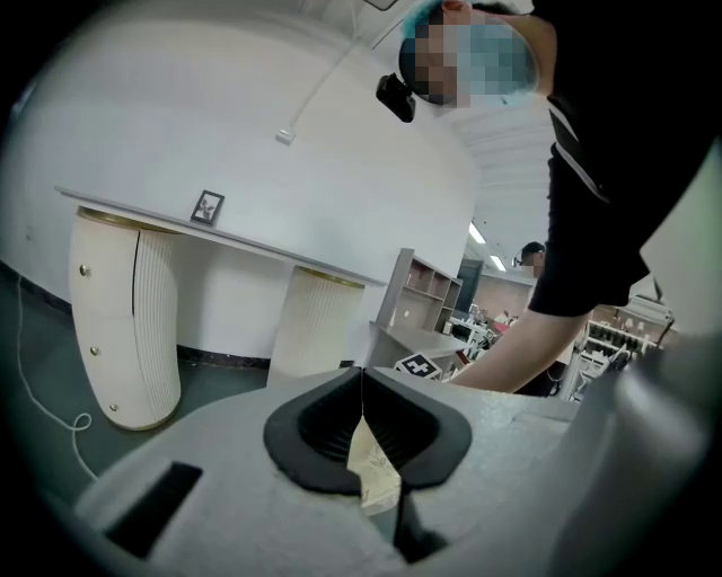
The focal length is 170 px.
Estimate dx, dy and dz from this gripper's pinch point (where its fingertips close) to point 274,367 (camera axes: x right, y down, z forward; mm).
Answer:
(-332, 259, 464)

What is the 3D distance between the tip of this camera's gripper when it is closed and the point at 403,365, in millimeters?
231

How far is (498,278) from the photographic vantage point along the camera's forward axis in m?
4.624

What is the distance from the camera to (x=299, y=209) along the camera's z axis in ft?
2.692

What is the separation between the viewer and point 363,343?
1258 mm

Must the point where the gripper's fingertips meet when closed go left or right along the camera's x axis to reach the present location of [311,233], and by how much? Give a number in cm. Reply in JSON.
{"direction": "left", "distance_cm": 26.8}

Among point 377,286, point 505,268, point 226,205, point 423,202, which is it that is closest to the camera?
point 377,286

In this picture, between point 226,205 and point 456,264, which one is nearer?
point 226,205

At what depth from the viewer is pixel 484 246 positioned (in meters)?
3.941

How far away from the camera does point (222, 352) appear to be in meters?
0.770

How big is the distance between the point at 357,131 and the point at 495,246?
452.5 cm

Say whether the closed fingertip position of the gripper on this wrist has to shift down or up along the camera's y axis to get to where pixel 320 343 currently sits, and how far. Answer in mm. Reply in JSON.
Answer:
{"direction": "down", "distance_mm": 140}

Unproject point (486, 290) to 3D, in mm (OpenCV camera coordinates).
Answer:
(4183, 134, 4859)

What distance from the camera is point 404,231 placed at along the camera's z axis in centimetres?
121.9

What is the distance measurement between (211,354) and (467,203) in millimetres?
2584

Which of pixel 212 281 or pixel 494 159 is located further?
pixel 494 159

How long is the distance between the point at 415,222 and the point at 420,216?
7.1 centimetres

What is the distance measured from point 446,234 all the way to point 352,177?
1065 millimetres

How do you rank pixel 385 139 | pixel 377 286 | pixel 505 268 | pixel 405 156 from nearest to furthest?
pixel 377 286 < pixel 385 139 < pixel 405 156 < pixel 505 268

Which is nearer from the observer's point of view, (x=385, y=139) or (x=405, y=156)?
(x=385, y=139)

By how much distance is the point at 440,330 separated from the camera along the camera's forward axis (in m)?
1.666

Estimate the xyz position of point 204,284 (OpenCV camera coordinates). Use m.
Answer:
(-0.763, -0.008, 0.669)

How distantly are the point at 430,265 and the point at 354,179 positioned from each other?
829mm

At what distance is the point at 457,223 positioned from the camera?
5.161 feet

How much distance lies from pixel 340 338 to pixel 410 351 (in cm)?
52.5

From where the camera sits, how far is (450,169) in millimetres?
1365

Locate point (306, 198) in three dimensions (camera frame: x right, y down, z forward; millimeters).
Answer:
(-284, -464, 825)
